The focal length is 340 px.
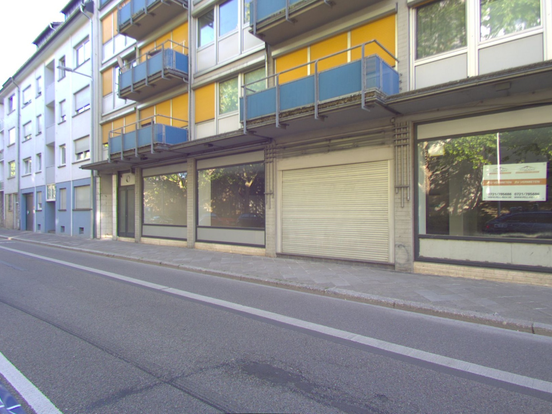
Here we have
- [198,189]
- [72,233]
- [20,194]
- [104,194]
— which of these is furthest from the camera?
[20,194]

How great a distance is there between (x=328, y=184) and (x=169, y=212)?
986 centimetres

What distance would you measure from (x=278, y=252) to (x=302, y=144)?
3.21 metres

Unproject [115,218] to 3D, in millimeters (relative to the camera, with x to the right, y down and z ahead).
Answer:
(-7995, 543, 16790)

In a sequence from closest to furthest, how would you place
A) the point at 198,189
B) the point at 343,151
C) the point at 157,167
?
the point at 343,151
the point at 198,189
the point at 157,167

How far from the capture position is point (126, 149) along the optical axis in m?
13.3

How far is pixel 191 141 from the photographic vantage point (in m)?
13.0

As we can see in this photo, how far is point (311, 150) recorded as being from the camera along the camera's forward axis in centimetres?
962

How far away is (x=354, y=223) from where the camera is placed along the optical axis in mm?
8966

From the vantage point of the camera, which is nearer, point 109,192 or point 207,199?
point 207,199

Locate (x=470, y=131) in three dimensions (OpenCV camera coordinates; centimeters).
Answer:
(403, -152, 737)

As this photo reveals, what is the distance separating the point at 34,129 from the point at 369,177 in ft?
88.5

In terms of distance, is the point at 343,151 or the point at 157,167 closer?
the point at 343,151

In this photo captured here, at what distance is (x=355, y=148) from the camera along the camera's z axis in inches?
349

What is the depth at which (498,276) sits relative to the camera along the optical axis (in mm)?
6979

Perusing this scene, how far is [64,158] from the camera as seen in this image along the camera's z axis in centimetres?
2102

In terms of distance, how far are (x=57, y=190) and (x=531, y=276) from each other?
24.7 metres

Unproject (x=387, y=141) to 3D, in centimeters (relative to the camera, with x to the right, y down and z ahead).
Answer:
(265, -152, 836)

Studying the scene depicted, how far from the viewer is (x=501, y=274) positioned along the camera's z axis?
6965 mm

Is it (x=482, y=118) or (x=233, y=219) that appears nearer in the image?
(x=482, y=118)

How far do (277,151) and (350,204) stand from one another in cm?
272

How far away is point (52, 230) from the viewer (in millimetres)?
24142

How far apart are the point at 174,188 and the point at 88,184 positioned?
19.7ft
